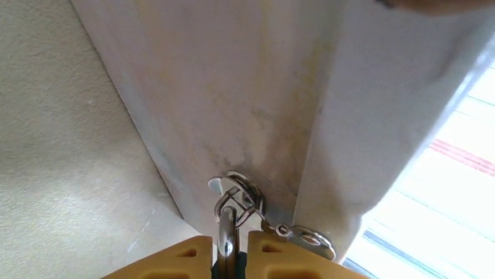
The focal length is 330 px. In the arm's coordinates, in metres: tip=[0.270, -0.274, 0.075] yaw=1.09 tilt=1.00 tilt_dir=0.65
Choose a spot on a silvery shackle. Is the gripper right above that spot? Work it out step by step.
Silvery shackle: at (227, 225)
Where the gripper would land: (95, 156)
Gap right in the picture ≈ 0.000 m
Gap up in the picture ≈ 0.013 m, after correcting for the viewing angle (in raw pixels, the point is below the landing spot)
Picture right, in the arm's axes = (cos(yaw), sin(yaw)) = (cos(1.09), sin(1.09)) = (0.462, 0.887)
Picture up, in the arm's axes = (-sin(yaw), cos(yaw)) = (-0.887, 0.462)
Move = gap right × picture right + gap up × picture up = 0.000 × (0.462, 0.887) + 0.013 × (-0.887, 0.462) = (-0.012, 0.006) m
New position = tip + move = (0.270, -0.274) + (-0.012, 0.006) = (0.258, -0.268) m
Distance to move = √((-0.012)² + 0.006²) = 0.013 m
Lined up (within 0.02 m)? 0.013 < 0.02, so yes
